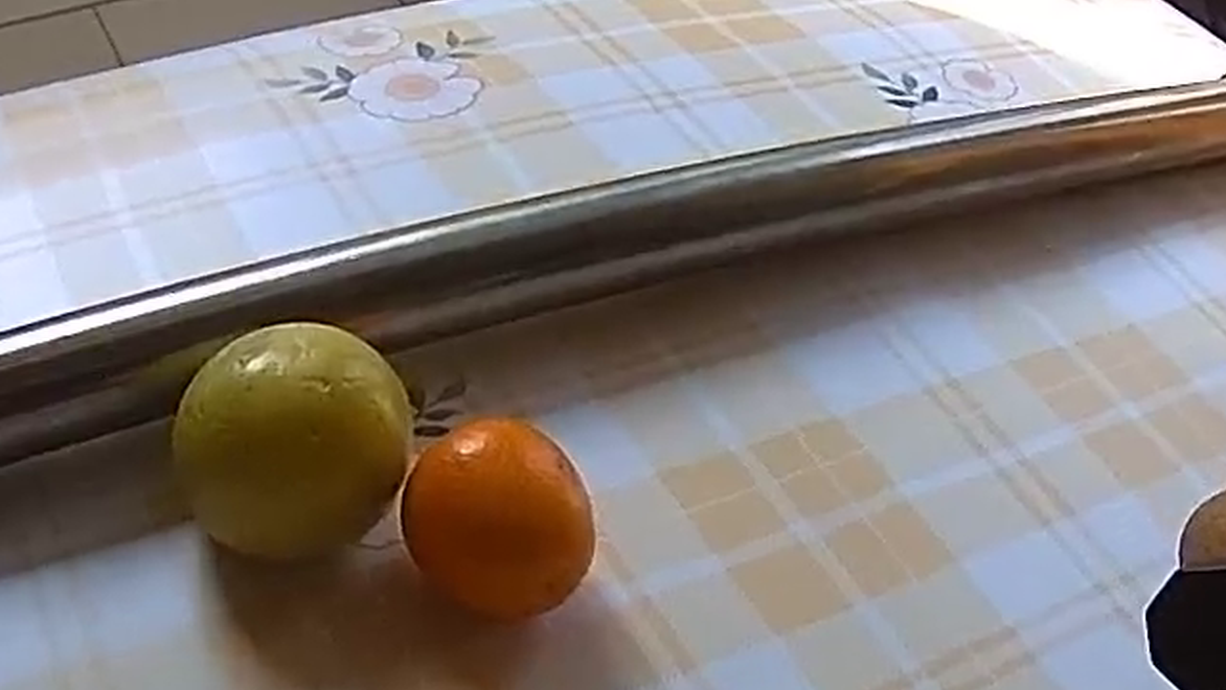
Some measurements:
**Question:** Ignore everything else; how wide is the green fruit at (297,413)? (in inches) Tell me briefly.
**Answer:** From the image, the width of the green fruit at (297,413) is estimated at 1.8 inches.

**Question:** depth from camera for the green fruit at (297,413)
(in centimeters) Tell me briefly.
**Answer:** Along the camera's viewing axis, the green fruit at (297,413) is 25.8 centimeters out.

